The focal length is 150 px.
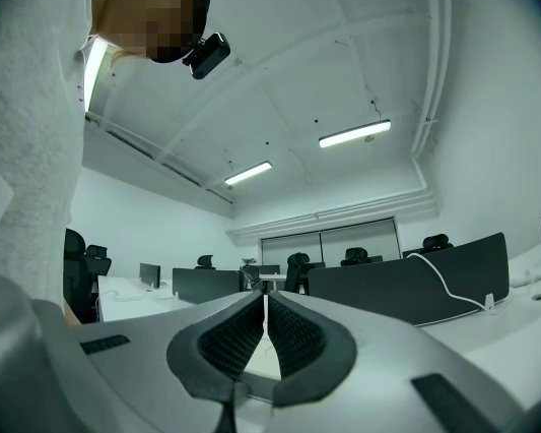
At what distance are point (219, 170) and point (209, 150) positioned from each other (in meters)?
0.641

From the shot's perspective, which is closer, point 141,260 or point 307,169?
point 141,260

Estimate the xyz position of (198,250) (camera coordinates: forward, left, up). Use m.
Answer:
(3.147, 1.581, -0.760)

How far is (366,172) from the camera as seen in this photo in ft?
9.416

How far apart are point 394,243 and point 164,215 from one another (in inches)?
181.86

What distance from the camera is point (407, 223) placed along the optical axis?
2.413 metres

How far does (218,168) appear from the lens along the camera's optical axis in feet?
11.348

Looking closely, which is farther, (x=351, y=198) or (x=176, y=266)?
(x=351, y=198)

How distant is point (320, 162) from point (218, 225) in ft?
9.519

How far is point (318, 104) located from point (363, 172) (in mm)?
1702

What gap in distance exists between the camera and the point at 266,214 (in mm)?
3893

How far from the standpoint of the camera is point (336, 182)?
10.481 ft

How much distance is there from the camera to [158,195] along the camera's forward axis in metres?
2.619

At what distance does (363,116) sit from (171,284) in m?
3.834

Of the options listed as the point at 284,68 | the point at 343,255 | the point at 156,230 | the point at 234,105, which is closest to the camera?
the point at 284,68

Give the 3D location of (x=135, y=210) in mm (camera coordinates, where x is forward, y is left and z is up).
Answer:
(2172, 2386, 81)

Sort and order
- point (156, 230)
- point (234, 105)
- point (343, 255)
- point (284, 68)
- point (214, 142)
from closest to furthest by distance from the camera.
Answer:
point (284, 68) → point (234, 105) → point (156, 230) → point (214, 142) → point (343, 255)

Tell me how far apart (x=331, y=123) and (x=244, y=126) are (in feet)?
5.164

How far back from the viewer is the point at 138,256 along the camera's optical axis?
206.7cm

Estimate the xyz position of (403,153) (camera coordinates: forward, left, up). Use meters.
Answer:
(2.487, -2.773, 1.265)

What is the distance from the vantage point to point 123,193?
2.018 m

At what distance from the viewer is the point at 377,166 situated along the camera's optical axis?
2.771 metres
